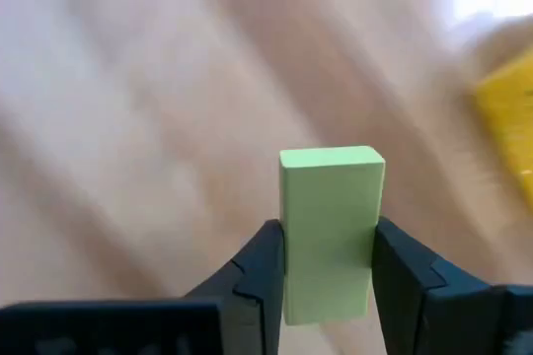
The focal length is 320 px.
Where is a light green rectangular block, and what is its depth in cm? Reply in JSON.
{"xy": [332, 177], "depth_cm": 9.0}
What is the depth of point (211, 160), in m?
0.135
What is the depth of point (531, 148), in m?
0.152
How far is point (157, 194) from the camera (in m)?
0.129
